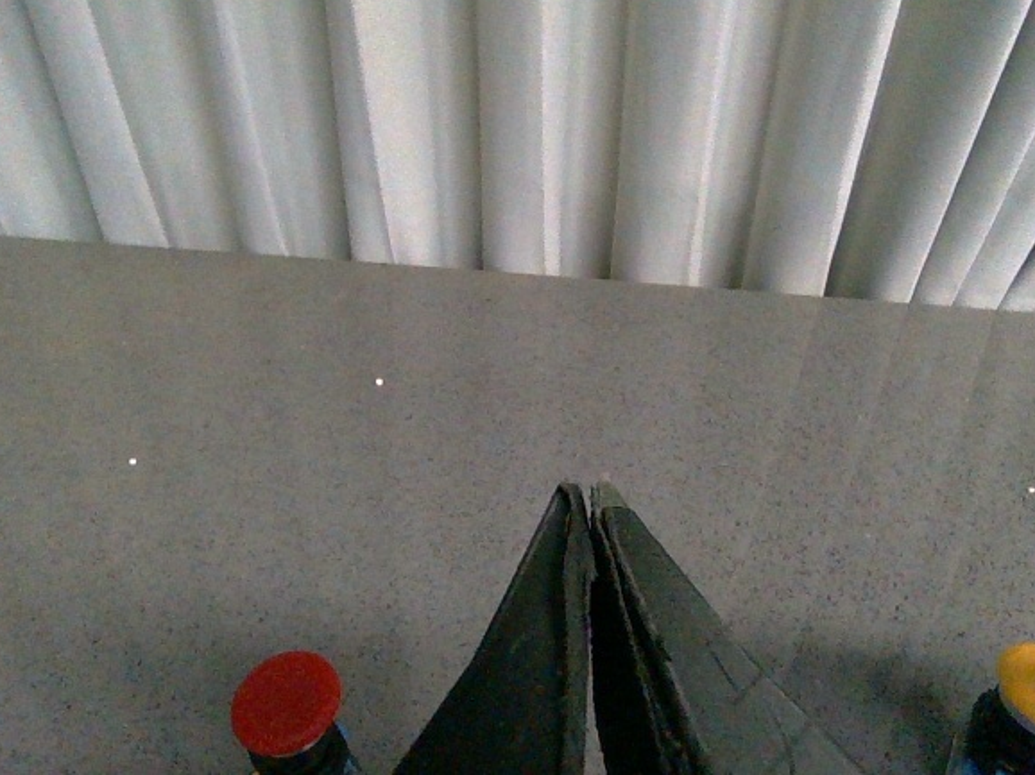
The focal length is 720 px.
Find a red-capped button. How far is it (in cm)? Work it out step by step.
Pixel: (287, 707)
Edges: (231, 729), (338, 709)
Size in pixels = √((338 − 231)² + (729 − 709)²) = 109 px
Actual size ≈ 3.3 cm
Depth = focal length × actual size / size in pixels = 720 × 3.3 / 109 = 21.8 cm
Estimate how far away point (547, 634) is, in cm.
7.0
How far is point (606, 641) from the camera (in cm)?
8.2
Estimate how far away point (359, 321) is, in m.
0.624
